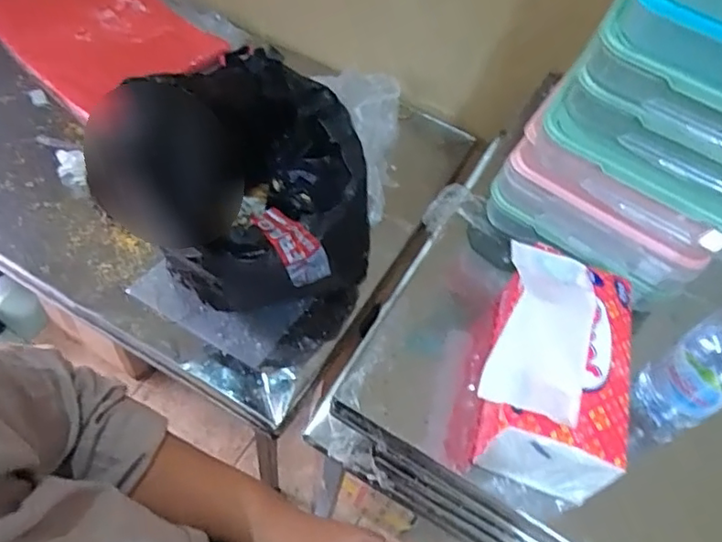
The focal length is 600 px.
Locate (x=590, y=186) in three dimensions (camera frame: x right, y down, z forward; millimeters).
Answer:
(208, -77, 543)

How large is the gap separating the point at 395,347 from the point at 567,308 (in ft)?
0.516

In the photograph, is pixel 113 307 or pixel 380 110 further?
pixel 380 110

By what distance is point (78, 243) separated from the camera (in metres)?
0.808

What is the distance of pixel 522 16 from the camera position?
2.721 ft

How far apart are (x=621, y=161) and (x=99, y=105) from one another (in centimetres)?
78.8

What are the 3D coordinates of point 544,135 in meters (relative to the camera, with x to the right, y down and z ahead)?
(0.163, -0.120, 0.532)

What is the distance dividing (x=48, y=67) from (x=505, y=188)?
0.777m

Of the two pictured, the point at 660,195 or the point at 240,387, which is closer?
the point at 660,195

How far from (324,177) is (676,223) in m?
0.370

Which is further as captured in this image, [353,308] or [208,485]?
[353,308]

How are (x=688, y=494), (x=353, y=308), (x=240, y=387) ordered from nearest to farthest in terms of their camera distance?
(x=240, y=387) → (x=353, y=308) → (x=688, y=494)

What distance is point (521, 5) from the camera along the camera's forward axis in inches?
32.28

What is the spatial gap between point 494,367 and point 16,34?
3.131ft

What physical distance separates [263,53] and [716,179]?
49.7cm

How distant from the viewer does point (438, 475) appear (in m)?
0.526

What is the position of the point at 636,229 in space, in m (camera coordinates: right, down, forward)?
(0.251, -0.038, 0.546)

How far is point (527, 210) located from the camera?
61.8cm

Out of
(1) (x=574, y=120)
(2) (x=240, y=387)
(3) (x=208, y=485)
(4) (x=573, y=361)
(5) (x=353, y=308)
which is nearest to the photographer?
(3) (x=208, y=485)

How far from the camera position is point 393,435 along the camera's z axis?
517 millimetres

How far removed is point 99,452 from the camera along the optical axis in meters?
0.375

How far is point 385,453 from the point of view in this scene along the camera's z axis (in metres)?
0.545

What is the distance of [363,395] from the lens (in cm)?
52.8
